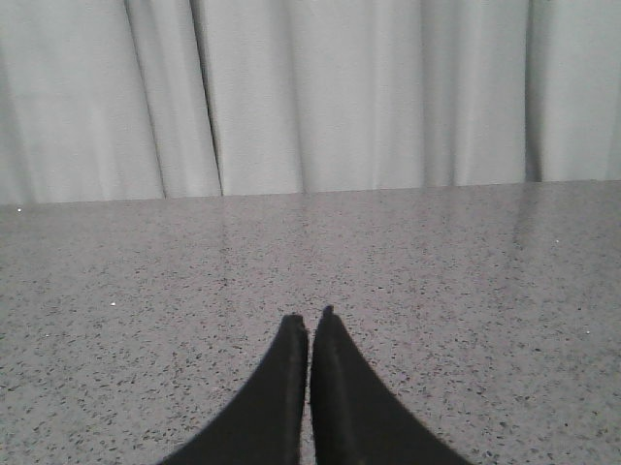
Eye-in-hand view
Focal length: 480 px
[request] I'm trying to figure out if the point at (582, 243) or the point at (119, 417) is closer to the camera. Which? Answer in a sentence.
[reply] Of the point at (582, 243) and the point at (119, 417), the one in front from the camera's view is the point at (119, 417).
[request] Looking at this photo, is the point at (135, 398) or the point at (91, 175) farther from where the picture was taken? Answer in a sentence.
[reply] Seen from the camera, of the point at (135, 398) and the point at (91, 175) the further one is the point at (91, 175).
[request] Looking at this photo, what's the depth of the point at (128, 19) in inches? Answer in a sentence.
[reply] The distance between the lens and the point at (128, 19) is 21.9 in.
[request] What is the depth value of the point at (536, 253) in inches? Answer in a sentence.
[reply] The distance between the lens and the point at (536, 253) is 16.4 in.
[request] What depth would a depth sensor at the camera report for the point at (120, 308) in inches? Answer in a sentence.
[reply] From the lens, the point at (120, 308) is about 13.8 in away.
